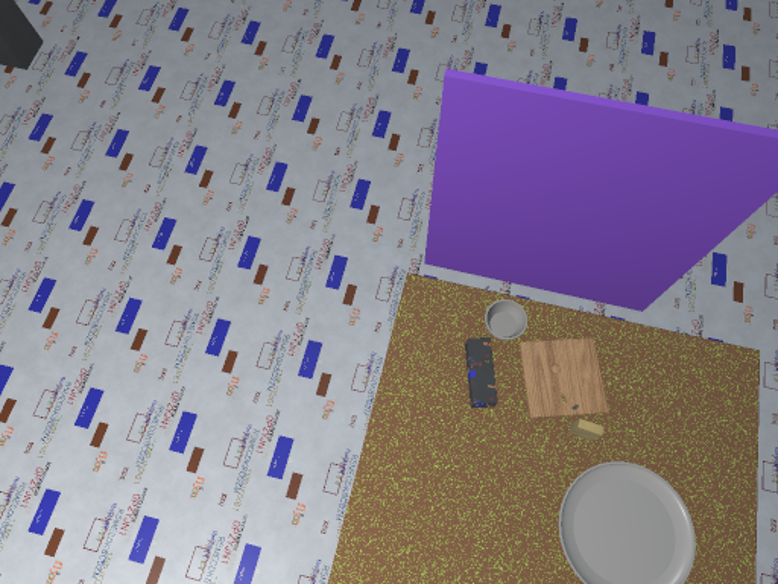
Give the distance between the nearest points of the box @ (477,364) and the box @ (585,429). Approximately 0.15 m
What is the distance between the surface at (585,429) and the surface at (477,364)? Approximately 0.23 m
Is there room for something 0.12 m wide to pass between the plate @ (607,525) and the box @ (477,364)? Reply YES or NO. YES
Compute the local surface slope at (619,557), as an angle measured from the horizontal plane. Approximately 0 degrees
